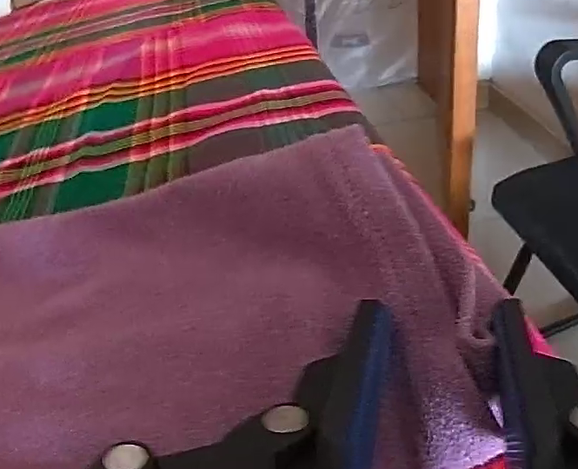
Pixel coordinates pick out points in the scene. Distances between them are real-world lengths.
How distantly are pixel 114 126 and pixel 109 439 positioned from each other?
188mm

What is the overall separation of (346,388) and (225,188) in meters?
0.087

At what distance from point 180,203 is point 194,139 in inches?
3.29

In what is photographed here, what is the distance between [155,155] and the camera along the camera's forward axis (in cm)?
23.4

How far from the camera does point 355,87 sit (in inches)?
75.56

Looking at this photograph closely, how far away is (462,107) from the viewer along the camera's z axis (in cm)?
89.9

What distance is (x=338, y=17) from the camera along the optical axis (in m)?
1.758

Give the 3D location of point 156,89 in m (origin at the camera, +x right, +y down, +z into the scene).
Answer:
(-0.081, -0.081, 0.301)

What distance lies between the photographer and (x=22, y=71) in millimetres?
382

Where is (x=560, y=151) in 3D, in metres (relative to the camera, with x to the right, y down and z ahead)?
(0.747, -0.227, 1.338)

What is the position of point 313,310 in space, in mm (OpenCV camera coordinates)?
(6, 19, 131)

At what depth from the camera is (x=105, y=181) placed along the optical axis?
22.3 cm

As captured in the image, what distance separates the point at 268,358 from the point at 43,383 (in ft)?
0.200

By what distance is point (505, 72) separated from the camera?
1.543 metres

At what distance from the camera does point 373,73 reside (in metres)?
1.898

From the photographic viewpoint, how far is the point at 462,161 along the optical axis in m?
0.972

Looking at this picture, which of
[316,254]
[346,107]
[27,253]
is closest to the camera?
[316,254]

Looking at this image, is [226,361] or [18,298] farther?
[18,298]

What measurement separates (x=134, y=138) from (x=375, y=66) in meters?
1.772

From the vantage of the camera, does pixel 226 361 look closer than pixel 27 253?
Yes

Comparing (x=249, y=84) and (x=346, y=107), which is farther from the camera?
(x=249, y=84)

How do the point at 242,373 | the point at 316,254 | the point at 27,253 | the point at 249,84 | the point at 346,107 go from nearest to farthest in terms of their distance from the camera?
the point at 242,373 < the point at 316,254 < the point at 27,253 < the point at 346,107 < the point at 249,84

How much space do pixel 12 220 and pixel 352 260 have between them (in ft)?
0.514
